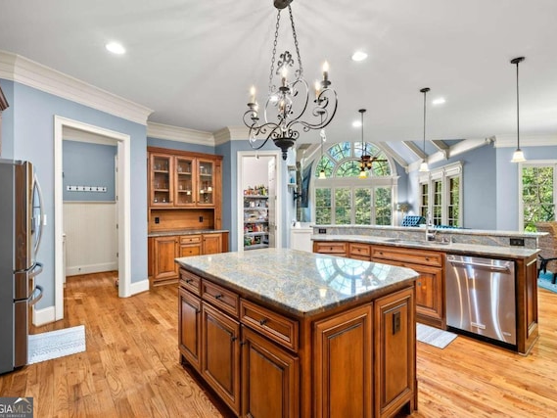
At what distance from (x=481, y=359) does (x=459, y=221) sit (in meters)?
5.21

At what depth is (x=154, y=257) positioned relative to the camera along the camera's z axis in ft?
15.1

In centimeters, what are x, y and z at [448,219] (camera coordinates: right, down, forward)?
(446, 28, 747)

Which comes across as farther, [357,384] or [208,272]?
[208,272]

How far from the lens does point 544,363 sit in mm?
2331

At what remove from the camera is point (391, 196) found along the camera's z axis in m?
10.2

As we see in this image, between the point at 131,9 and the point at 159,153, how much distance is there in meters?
2.98

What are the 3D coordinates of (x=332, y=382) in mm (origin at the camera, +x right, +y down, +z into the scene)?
(243, 780, 1295)

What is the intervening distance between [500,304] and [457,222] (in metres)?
5.02

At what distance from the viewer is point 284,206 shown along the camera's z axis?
521cm

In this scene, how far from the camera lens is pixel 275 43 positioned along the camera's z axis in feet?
8.19

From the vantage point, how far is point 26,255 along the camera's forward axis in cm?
227

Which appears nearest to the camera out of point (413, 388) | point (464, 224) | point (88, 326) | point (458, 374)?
point (413, 388)

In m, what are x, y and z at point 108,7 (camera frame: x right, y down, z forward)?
(-1.23, -1.45, 2.11)

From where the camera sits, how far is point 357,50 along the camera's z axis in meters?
2.63

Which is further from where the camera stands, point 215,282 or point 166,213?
point 166,213

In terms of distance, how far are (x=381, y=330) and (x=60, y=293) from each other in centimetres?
355

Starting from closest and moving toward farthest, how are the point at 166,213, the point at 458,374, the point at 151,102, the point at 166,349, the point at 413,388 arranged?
the point at 413,388 < the point at 458,374 < the point at 166,349 < the point at 151,102 < the point at 166,213

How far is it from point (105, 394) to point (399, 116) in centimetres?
493

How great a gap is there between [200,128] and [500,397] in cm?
521

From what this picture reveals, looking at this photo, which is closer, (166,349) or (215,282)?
(215,282)

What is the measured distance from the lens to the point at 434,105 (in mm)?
4051

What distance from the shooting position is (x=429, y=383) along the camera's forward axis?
2.09 metres
